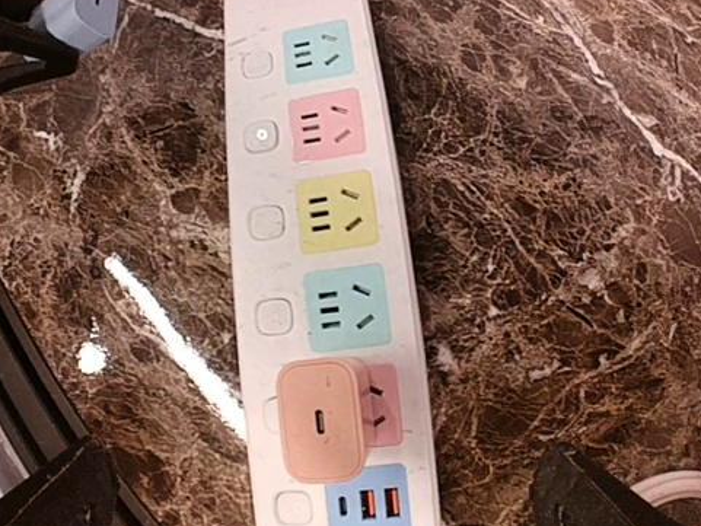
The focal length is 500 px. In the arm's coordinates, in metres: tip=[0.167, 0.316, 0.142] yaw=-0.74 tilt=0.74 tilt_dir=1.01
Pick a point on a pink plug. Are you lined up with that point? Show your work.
Pink plug: pixel (321, 418)
Where the gripper would land if lowered vertically: (356, 433)
Error right in the image ≈ -0.011 m
Error up in the image ≈ 0.005 m
Image right, in the arm's axes = (cos(yaw), sin(yaw)) = (cos(-0.74), sin(-0.74)) = (0.738, -0.674)
Image up, in the arm's axes = (-sin(yaw), cos(yaw)) = (0.674, 0.738)
Move = error right × image right + error up × image up = -0.011 × (0.738, -0.674) + 0.005 × (0.674, 0.738) = (-0.005, 0.011) m
New position = tip + move = (0.167, 0.316) + (-0.005, 0.011) = (0.162, 0.327) m
Length of the move = √((-0.005)² + 0.011²) = 0.012 m
Lined up (within 0.02 m)? 0.012 < 0.02, so yes
